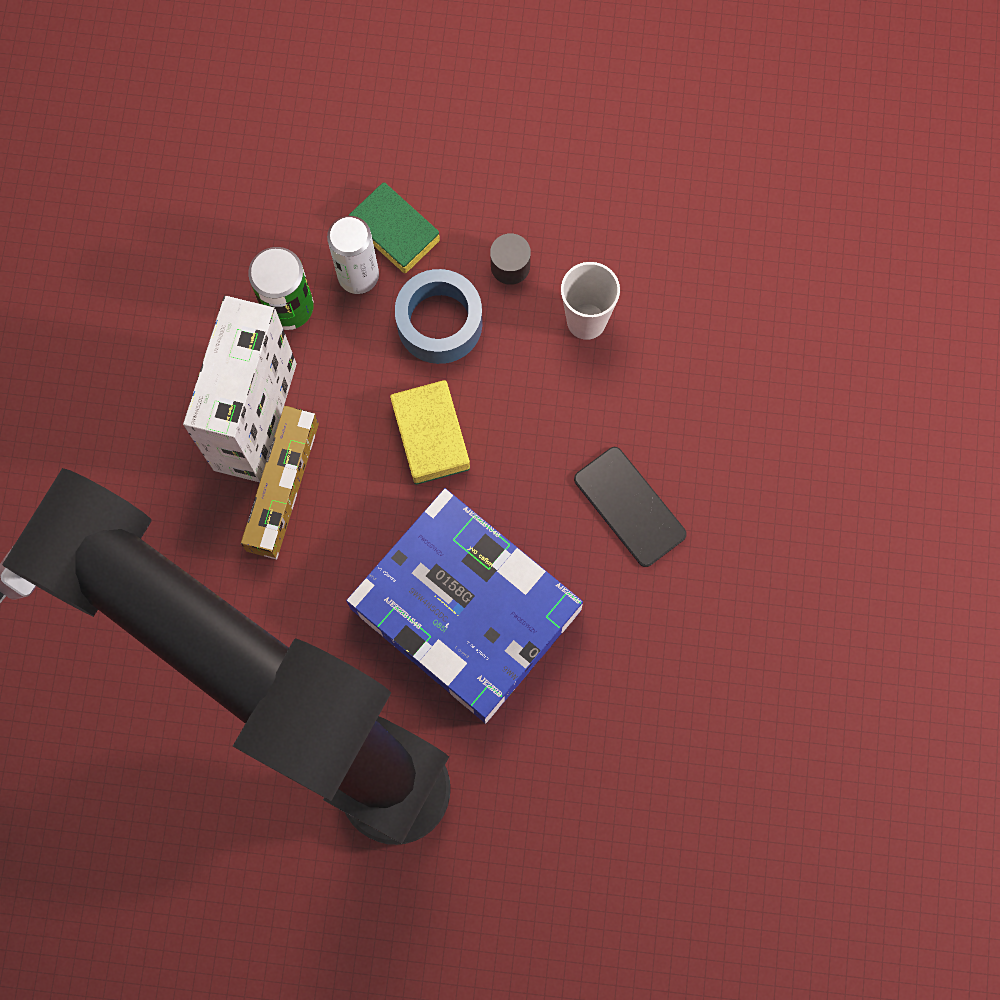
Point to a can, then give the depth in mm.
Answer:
(353, 254), 2028 mm

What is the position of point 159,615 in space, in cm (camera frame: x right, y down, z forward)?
(-30.5, 10.4, 151.0)

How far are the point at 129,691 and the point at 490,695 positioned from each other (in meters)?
0.44

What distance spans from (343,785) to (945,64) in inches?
50.52

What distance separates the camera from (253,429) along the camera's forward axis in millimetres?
1983

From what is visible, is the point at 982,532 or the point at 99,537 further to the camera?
the point at 982,532

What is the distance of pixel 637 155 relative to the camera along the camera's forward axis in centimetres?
220.0

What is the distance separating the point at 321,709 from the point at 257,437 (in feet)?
2.15

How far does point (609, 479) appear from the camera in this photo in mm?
2086

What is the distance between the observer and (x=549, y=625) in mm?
1987

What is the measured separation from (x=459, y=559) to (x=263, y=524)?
243 millimetres

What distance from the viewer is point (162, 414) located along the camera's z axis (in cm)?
211.9

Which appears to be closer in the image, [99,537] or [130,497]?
[99,537]

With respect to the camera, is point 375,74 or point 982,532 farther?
point 375,74

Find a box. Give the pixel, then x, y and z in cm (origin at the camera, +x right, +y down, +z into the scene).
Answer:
[280, 482], at (-26.7, -2.1, 204.8)

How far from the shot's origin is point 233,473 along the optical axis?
2085 mm

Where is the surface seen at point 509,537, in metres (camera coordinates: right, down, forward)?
(0.012, 0.046, 2.078)

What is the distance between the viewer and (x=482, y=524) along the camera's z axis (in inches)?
79.39

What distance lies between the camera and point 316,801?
6.567 ft
